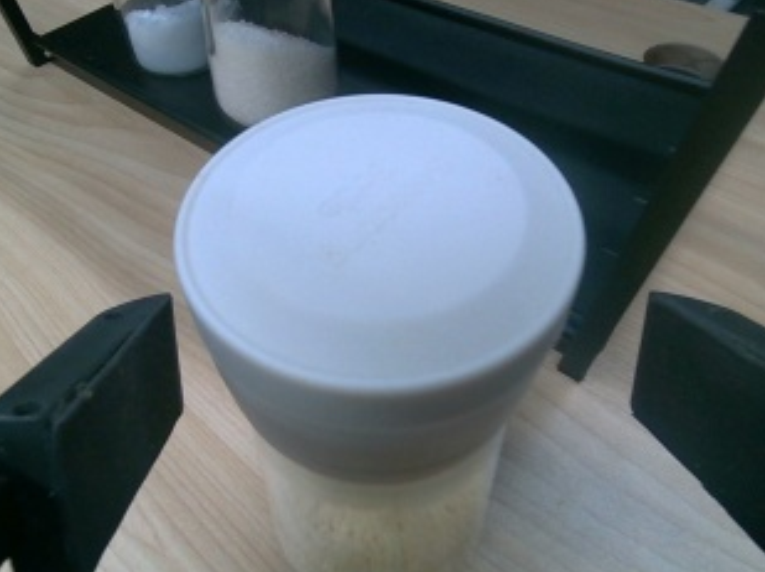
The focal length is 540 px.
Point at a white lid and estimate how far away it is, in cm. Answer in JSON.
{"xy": [382, 226], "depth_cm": 6.8}
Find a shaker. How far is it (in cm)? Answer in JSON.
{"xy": [271, 38], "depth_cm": 22.2}
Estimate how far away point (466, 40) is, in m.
0.325
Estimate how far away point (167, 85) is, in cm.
29.7
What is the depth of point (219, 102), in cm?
26.1
